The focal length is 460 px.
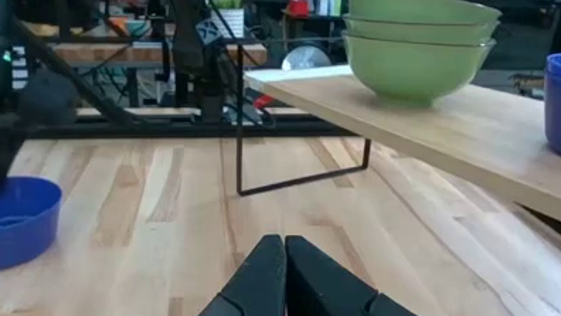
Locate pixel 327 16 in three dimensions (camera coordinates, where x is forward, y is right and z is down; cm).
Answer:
(383.5, 37.6, -114.2)

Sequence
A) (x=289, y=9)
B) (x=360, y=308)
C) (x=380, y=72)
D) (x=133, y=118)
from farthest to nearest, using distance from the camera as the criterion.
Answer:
(x=289, y=9)
(x=133, y=118)
(x=380, y=72)
(x=360, y=308)

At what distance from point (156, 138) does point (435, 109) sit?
19.05 inches

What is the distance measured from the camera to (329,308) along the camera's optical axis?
7.2 centimetres

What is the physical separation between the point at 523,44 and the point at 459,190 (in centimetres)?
422.5

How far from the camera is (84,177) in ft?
1.92

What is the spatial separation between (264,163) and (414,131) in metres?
0.34

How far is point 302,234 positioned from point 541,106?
0.24m

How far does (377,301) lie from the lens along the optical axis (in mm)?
74

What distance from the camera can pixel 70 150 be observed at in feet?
2.20

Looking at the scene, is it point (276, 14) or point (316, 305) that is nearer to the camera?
point (316, 305)

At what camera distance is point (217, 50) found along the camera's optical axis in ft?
2.29

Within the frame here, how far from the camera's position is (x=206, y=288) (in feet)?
1.25

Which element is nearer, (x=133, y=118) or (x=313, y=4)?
(x=133, y=118)

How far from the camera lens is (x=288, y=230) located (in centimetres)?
48.2

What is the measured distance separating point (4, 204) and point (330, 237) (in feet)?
1.12

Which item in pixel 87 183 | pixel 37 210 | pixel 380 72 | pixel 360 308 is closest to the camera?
pixel 360 308

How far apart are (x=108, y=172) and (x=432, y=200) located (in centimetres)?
41.6

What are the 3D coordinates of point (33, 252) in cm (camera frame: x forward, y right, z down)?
(40.0, -22.5, 8.6)

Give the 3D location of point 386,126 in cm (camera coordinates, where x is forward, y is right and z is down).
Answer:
(34.3, 7.6, -2.2)

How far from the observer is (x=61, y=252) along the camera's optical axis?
41.7 centimetres

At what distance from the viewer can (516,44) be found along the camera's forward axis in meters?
4.29

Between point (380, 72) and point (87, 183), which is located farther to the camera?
point (87, 183)
